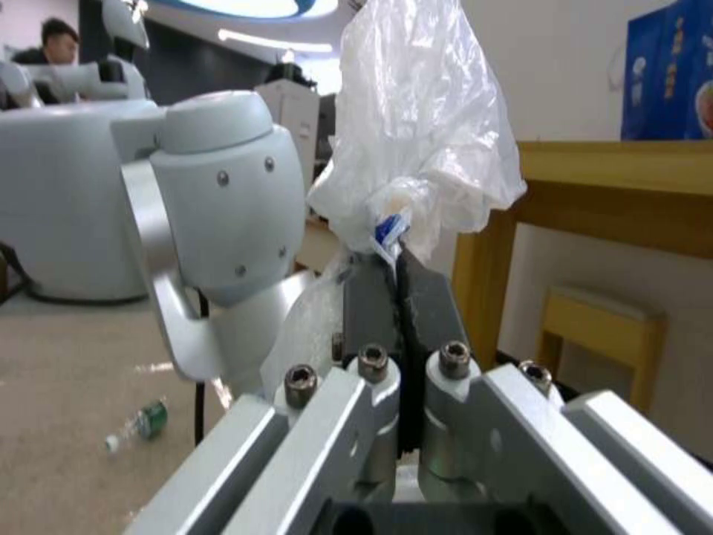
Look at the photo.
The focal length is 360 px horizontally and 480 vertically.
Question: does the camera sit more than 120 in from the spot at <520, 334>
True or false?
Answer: false

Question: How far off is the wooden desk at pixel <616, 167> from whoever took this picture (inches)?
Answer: about 39.9 in

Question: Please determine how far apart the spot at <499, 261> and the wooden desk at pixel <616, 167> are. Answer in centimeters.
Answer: about 67.0 cm

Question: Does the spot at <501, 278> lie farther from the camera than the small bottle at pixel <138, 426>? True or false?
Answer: true

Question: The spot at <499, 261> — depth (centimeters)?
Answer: about 165.0 cm

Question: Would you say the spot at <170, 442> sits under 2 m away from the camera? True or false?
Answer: true

